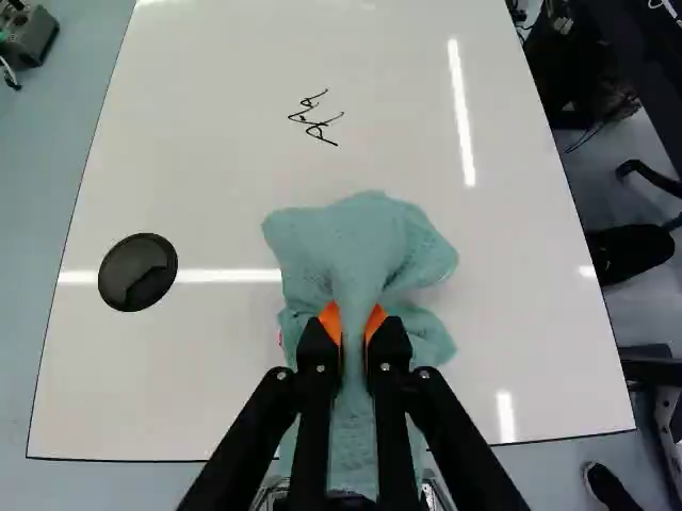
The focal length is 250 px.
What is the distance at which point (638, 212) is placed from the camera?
3.816ft

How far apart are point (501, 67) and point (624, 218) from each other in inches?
52.77

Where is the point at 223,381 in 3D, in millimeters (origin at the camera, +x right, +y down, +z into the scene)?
(-126, 115, 252)

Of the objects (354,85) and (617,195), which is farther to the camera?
(617,195)

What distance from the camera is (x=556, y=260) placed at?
0.916 ft

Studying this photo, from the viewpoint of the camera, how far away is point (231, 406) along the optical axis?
0.806ft

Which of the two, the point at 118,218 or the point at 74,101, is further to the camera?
the point at 74,101

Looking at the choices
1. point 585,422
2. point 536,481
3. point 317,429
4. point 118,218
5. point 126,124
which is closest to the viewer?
point 317,429

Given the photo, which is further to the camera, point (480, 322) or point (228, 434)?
point (480, 322)

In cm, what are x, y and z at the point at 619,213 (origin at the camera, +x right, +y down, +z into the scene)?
(126.4, -24.8, 116.3)

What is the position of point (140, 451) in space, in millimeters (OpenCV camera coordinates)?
(-200, 177, 235)

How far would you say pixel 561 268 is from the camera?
277mm

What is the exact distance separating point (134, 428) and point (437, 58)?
0.58 m

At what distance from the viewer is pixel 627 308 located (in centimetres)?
106.3

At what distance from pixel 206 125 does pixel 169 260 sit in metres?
0.19

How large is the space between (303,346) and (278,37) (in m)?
0.46

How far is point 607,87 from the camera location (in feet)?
3.68

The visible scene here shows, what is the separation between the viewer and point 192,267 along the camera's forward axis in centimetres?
28.3

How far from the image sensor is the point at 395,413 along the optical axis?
0.340 ft

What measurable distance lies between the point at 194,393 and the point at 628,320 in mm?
1560

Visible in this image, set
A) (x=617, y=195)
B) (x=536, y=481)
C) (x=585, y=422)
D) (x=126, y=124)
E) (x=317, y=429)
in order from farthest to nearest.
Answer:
1. (x=617, y=195)
2. (x=536, y=481)
3. (x=126, y=124)
4. (x=585, y=422)
5. (x=317, y=429)

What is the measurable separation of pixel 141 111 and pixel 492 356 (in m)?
0.53

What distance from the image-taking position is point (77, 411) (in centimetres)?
24.5
